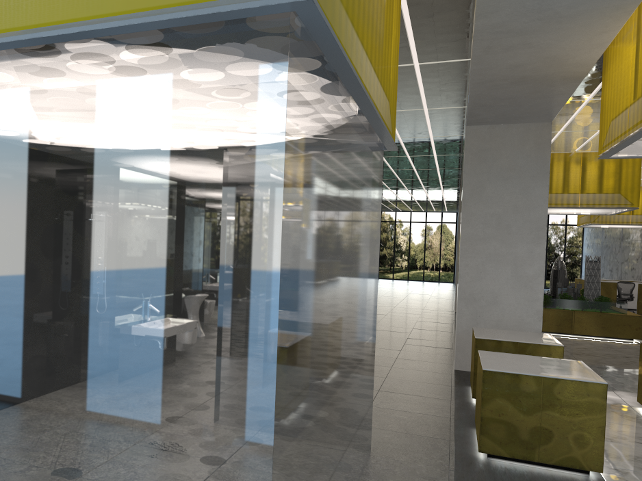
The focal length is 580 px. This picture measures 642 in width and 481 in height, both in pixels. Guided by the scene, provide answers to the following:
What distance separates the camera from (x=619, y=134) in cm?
921

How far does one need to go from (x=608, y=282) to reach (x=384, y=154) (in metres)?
14.9

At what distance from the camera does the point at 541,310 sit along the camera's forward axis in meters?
13.6

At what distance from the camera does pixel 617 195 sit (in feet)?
68.4

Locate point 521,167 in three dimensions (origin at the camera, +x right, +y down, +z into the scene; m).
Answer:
(4.06, -1.53, 13.77)

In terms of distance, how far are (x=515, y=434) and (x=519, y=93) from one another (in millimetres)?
6012

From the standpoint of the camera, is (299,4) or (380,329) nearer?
(299,4)

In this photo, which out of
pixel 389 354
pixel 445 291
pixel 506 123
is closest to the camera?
pixel 506 123

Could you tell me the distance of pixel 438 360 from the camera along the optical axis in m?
15.0

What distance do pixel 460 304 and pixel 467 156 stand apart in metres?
3.26

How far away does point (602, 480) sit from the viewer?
773cm

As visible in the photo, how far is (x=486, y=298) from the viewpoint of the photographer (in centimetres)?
1385

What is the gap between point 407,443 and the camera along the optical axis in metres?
8.28

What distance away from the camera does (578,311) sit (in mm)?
21300

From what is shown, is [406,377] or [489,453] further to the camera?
[406,377]

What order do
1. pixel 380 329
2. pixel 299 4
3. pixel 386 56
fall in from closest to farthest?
1. pixel 299 4
2. pixel 386 56
3. pixel 380 329

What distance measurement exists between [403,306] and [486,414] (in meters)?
20.9

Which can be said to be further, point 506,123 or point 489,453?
point 506,123

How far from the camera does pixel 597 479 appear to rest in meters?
7.74

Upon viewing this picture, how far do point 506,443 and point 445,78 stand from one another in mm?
7014

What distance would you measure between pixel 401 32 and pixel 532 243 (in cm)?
613

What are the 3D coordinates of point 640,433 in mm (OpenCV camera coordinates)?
(4582, 2891, 10046)

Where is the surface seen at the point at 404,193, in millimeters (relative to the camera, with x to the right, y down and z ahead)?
(4655, -2709, 36606)
